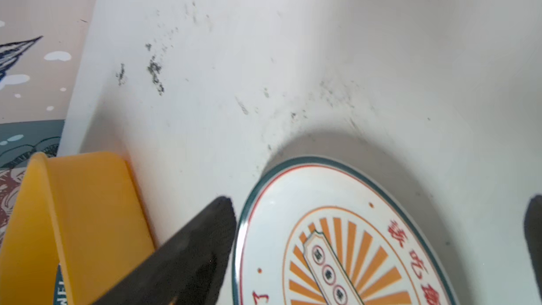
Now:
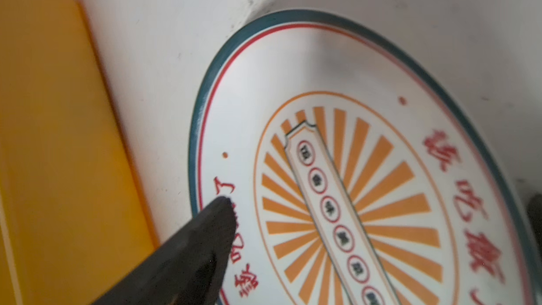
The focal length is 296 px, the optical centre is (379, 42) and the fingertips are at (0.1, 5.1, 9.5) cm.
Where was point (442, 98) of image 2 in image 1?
[390, 203]
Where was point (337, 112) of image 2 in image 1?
[335, 220]
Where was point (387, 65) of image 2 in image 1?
[359, 185]
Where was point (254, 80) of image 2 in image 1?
[277, 207]
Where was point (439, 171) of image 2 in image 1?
[400, 247]
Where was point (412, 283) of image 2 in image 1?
out of view
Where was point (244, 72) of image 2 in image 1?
[270, 202]
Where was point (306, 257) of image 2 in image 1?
out of view
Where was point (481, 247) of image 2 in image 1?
[430, 294]
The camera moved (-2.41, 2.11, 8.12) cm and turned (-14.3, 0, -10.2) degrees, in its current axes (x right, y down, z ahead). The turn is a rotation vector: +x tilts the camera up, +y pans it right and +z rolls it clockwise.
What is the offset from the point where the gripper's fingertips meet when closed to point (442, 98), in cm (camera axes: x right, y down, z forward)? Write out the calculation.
Match in image 1: (390, 203)
Lens distortion: small
With the camera's turn undone = (390, 203) rotated by (14.3, 0, 10.2) degrees = (369, 117)
Shift in x = 369 - 442 = -73 px
Pixels from centre = 369 - 379 = -10 px
Depth = (focal length * move right - pixels from centre * move ahead) / shift = (296 * (-2.41) - (-10) * 8.12) / (-73) = (-713.36 - (-81.2)) / (-73) = -632.16 / (-73) = 8.7 cm
Right of the camera = (x - centre x) * depth / focal length = (442 - 379) * 8.7 / 296 = 1.9 cm
Down from the camera = (y - centre y) * depth / focal length = (98 - 42) * 8.7 / 296 = 1.6 cm
Offset = (right, down, depth) - fingertips = (1.9, 1.6, 8.7) - (0.1, 5.1, 9.5) = (1.8, -3.5, -0.8) cm
If I closed now, would that point be between the fingertips? no
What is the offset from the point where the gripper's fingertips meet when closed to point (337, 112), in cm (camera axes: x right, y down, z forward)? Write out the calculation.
Match in image 1: (335, 220)
Lens distortion: small
With the camera's turn undone = (335, 220) rotated by (14.3, 0, 10.2) degrees = (318, 122)
Shift in x = 318 - 337 = -19 px
Pixels from centre = 318 - 379 = -61 px
Depth = (focal length * move right - pixels from centre * move ahead) / shift = (296 * (-2.41) - (-61) * 8.12) / (-19) = (-713.36 - (-495.32)) / (-19) = -218.04 / (-19) = 11.5 cm
Right of the camera ~ -1.6 cm
Down from the camera ~ 2.5 cm
Offset = (right, down, depth) - fingertips = (-1.6, 2.5, 11.5) - (0.1, 5.1, 9.5) = (-1.7, -2.6, 2.0) cm
If I closed now, would that point be between the fingertips? no
